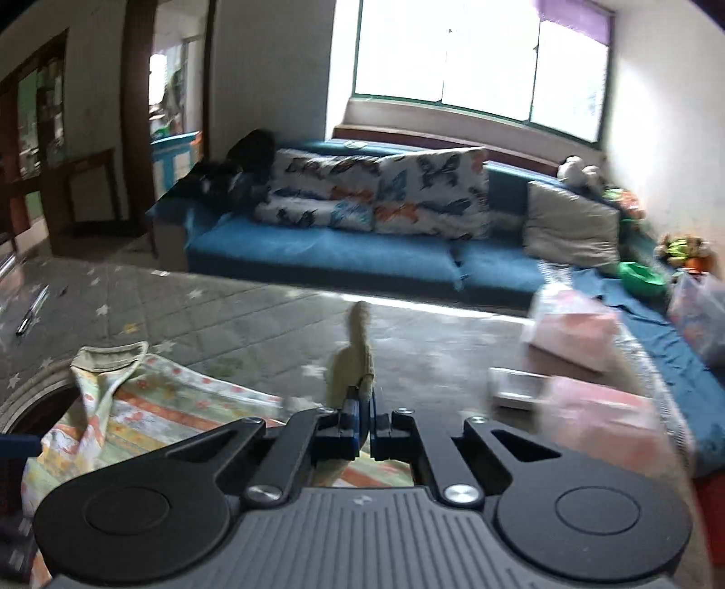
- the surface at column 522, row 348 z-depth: 0.4 m.
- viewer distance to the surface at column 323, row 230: 1.5 m.
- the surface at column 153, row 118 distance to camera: 2.6 m.
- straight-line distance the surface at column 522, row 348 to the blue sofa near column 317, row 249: 1.1 m.
